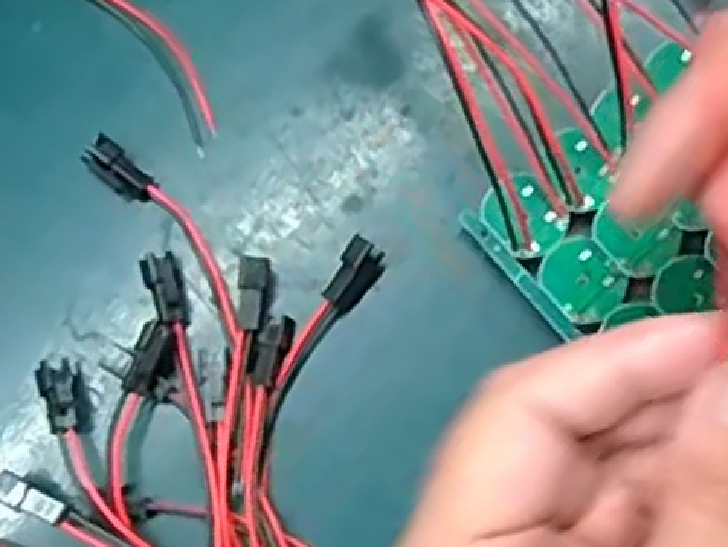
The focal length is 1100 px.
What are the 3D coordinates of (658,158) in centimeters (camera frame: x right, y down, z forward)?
(5.3, -2.1, 19.8)

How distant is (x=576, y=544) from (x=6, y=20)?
0.684 feet

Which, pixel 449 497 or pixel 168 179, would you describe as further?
pixel 168 179

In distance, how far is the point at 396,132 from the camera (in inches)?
11.64

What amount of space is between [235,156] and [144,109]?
0.029 m

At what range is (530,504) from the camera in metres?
0.189

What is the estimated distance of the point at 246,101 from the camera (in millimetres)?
300

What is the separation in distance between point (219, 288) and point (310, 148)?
0.045 m

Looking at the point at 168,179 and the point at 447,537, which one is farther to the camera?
the point at 168,179

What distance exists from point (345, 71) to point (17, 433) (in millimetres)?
128

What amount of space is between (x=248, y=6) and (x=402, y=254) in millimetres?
82

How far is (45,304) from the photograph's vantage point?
29.3 cm

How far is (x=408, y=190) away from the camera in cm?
29.3

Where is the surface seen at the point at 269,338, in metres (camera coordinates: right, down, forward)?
(-0.024, 0.017, 0.281)

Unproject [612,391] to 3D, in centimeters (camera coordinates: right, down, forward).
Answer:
(4.4, 2.1, 19.3)

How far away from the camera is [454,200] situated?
0.291m

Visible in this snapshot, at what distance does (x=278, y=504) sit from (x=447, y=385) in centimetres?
5.3

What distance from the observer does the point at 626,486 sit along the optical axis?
217mm

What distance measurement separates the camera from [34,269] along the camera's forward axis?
29.5 centimetres

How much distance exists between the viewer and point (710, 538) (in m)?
0.181

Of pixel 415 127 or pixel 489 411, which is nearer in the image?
pixel 489 411
